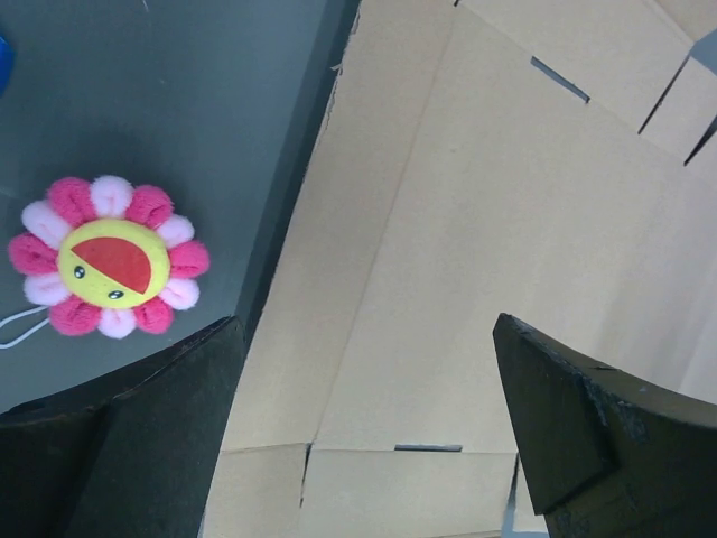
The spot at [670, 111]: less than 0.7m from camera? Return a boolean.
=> true
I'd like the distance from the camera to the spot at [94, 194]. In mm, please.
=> roughly 165mm
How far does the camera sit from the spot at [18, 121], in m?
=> roughly 0.164m
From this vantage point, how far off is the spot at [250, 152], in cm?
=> roughly 20.4cm
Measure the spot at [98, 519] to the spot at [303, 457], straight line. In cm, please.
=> roughly 19.4cm
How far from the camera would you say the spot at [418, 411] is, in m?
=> roughly 0.287m
